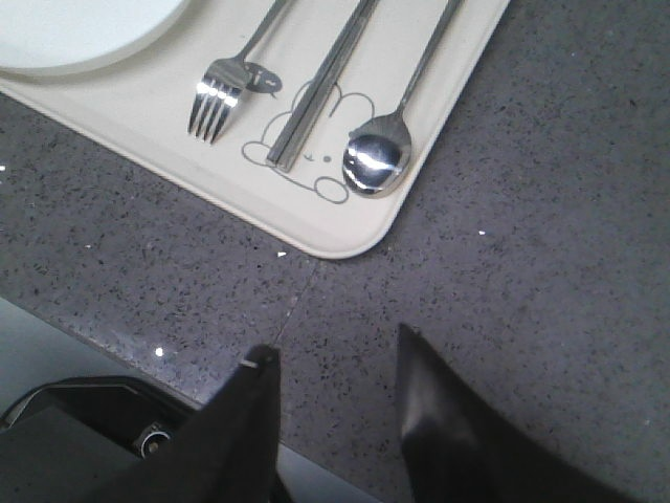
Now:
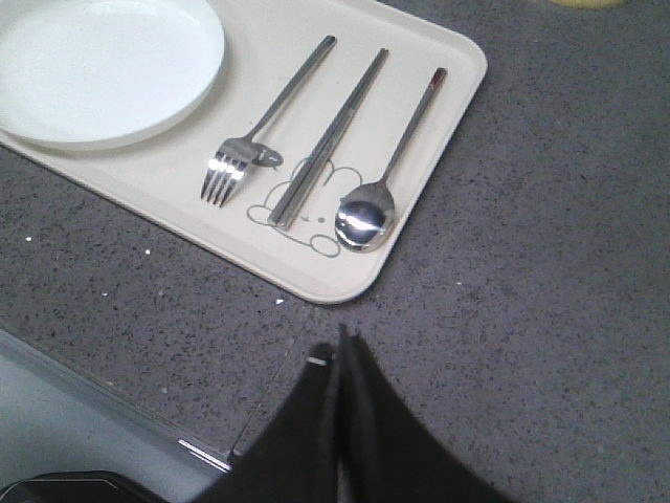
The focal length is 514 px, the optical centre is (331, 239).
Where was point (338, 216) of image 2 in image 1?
[347, 153]
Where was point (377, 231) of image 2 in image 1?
[391, 171]
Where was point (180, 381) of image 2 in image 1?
[176, 343]
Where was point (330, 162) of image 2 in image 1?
[337, 87]
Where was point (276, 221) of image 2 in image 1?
[276, 162]
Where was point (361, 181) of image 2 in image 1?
[374, 111]
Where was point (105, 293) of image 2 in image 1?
[88, 246]
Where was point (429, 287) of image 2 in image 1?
[448, 238]
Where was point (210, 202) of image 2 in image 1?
[200, 138]
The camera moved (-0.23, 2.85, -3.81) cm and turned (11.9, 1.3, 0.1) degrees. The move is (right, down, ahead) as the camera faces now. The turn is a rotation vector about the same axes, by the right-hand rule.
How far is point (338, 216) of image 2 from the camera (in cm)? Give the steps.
In image 1: (347, 153)
Lens distortion: small
Without the rotation = (347, 153) rotated by (-11.9, -1.3, -0.1) degrees = (335, 261)
Parallax in y = 261 − 216 = 45 px
Pixels from centre = 261 − 239 = 22 px
Depth = (focal length × move down − pixels from centre × move ahead) / parallax = (514 × 2.85 − 22 × (-3.81)) / 45 = (1464.9 − (-83.82)) / 45 = 1548.72 / 45 = 34.4 cm
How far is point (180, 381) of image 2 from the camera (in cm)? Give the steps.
In image 1: (176, 343)
Lens distortion: small
Without the rotation = (176, 343) rotated by (-11.9, -1.3, -0.1) degrees = (152, 462)
Parallax in y = 462 − 381 = 81 px
Pixels from centre = 462 − 239 = 223 px
Depth = (focal length × move down − pixels from centre × move ahead) / parallax = (514 × 2.85 − 223 × (-3.81)) / 81 = (1464.9 − (-849.63)) / 81 = 2314.53 / 81 = 28.6 cm
